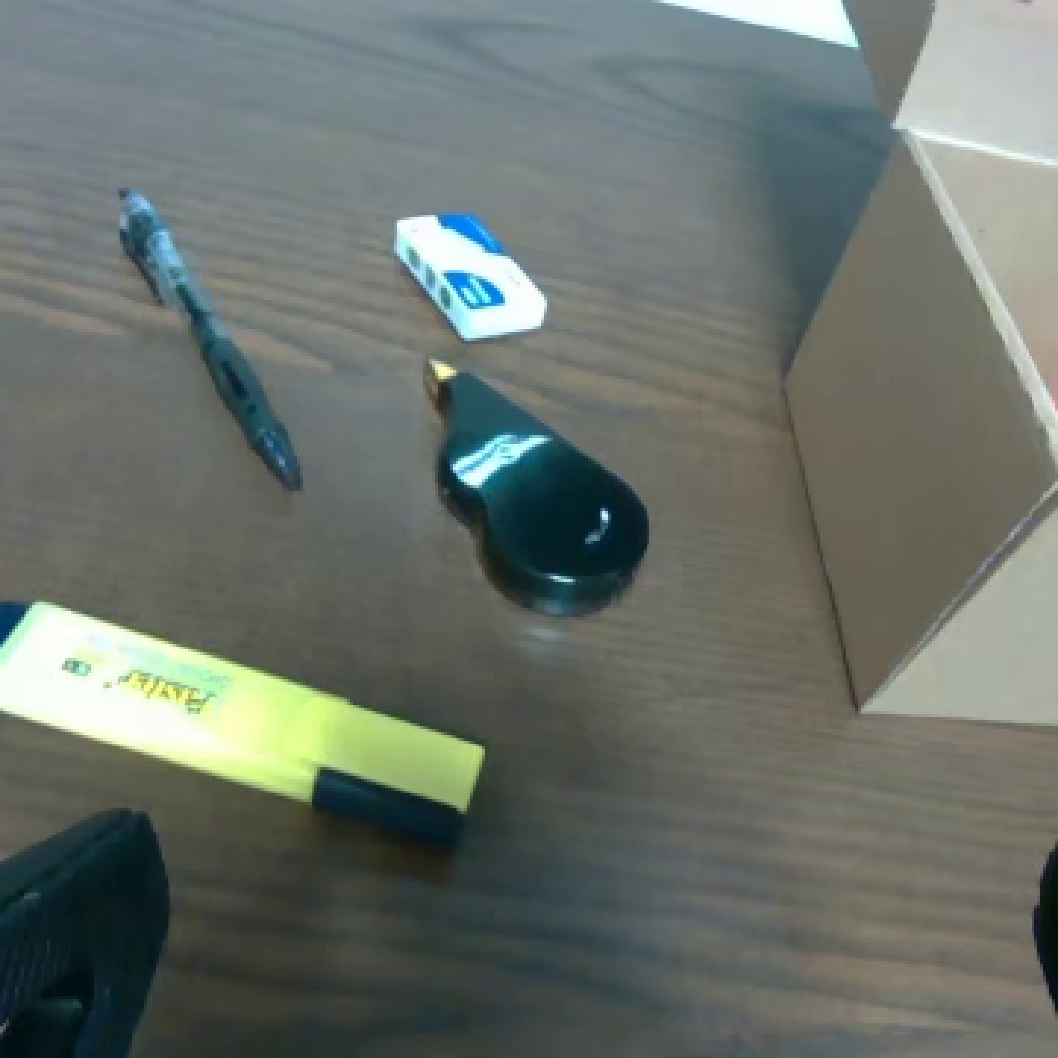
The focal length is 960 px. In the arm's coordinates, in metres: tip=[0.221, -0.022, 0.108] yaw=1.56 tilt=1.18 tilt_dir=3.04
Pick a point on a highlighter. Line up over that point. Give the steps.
Highlighter: at (54, 665)
Spot straight below the gripper: below the image
Gap right in the image ≈ -0.097 m
Gap up in the image ≈ 0.075 m
Image right, in the arm's axes = (cos(yaw), sin(yaw)) = (cos(1.56), sin(1.56)) = (0.011, 1.000)
Image up, in the arm's axes = (-sin(yaw), cos(yaw)) = (-1.000, 0.011)
Move = gap right × image right + gap up × image up = -0.097 × (0.011, 1.000) + 0.075 × (-1.000, 0.011) = (-0.076, -0.096) m
Target = tip + move = (0.221, -0.022) + (-0.076, -0.096) = (0.145, -0.118) m
Distance to move = √((-0.076)² + (-0.096)²) = 0.122 m
Lined up to begin with (within 0.02 m)? 0.122 ≥ 0.02, so no
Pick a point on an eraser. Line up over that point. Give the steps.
Eraser: at (480, 289)
Spot straight below the gripper: below the image
Gap right in the image ≈ -0.017 m
Gap up in the image ≈ 0.229 m
Image right, in the arm's axes = (cos(yaw), sin(yaw)) = (cos(1.56), sin(1.56)) = (0.011, 1.000)
Image up, in the arm's axes = (-sin(yaw), cos(yaw)) = (-1.000, 0.011)
Move = gap right × image right + gap up × image up = -0.017 × (0.011, 1.000) + 0.229 × (-1.000, 0.011) = (-0.229, -0.014) m
Target = tip + move = (0.221, -0.022) + (-0.229, -0.014) = (-0.008, -0.036) m
Distance to move = √((-0.229)² + (-0.014)²) = 0.229 m
Lined up to begin with (within 0.02 m)? 0.229 ≥ 0.02, so no
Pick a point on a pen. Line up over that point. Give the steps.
Pen: at (148, 239)
Spot straight below the gripper: below the image
Gap right in the image ≈ -0.126 m
Gap up in the image ≈ 0.234 m
Image right, in the arm's axes = (cos(yaw), sin(yaw)) = (cos(1.56), sin(1.56)) = (0.011, 1.000)
Image up, in the arm's axes = (-sin(yaw), cos(yaw)) = (-1.000, 0.011)
Move = gap right × image right + gap up × image up = -0.126 × (0.011, 1.000) + 0.234 × (-1.000, 0.011) = (-0.235, -0.123) m
Target = tip + move = (0.221, -0.022) + (-0.235, -0.123) = (-0.014, -0.145) m
Distance to move = √((-0.235)² + (-0.123)²) = 0.265 m
Lined up to begin with (within 0.02 m)? 0.265 ≥ 0.02, so no
